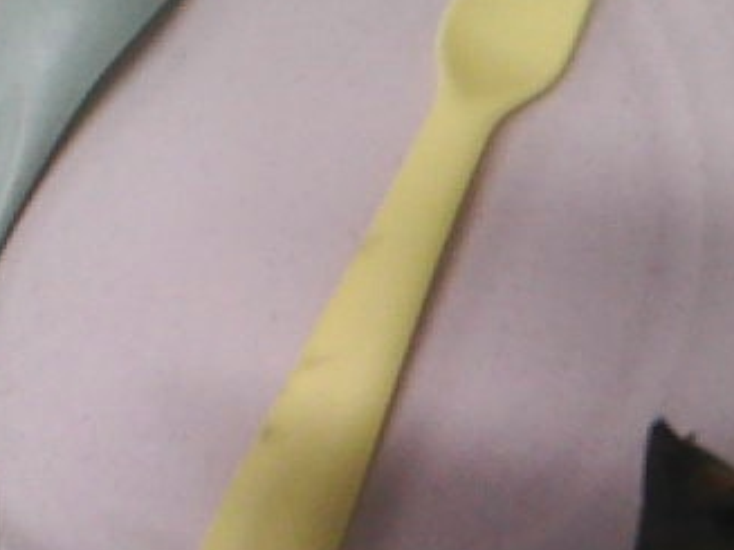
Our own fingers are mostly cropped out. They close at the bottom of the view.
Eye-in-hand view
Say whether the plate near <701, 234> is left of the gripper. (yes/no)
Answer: no
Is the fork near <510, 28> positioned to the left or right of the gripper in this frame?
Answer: right
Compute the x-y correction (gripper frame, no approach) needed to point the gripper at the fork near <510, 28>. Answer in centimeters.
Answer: right 4.0 centimeters, then up 3.3 centimeters
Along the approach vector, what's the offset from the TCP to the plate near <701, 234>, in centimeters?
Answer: 9.4 centimeters
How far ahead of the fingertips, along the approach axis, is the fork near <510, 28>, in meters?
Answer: 0.118 meters
